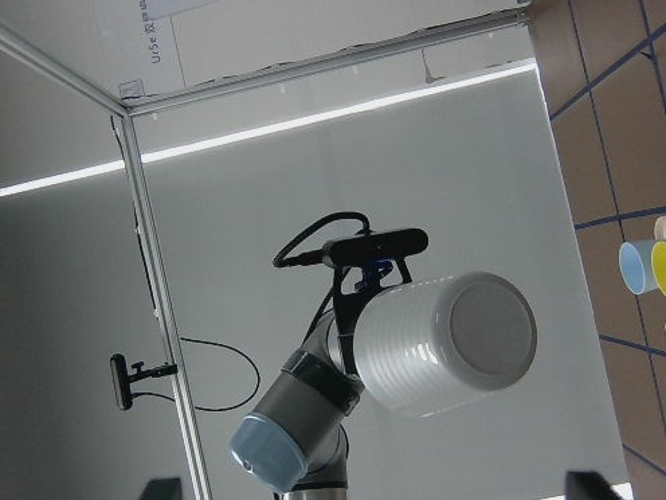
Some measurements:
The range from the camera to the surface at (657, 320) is 1.04 metres.
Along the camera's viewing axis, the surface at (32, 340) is 2.39 metres out.
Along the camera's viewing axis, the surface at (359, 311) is 0.53 metres out.
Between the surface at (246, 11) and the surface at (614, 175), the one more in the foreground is the surface at (614, 175).
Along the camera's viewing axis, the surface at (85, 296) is 2.37 metres out.
